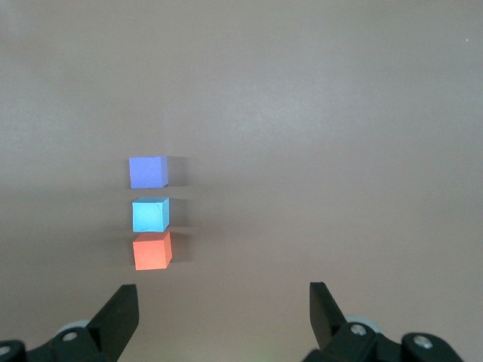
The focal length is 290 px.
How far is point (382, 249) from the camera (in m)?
0.670
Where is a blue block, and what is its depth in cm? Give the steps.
Location: (148, 171)
Edges: (130, 173), (167, 171)
Span in the image = √((167 − 130)² + (173 − 171)²) = 37 px
Physical span ≈ 7.0 cm
Depth = focal length × physical span / span in the image = 290 × 7.0 / 37 = 54.9 cm
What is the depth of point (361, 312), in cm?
69.2
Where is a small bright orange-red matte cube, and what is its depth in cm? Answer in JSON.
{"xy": [153, 254], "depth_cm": 59.0}
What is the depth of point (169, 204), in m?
0.639
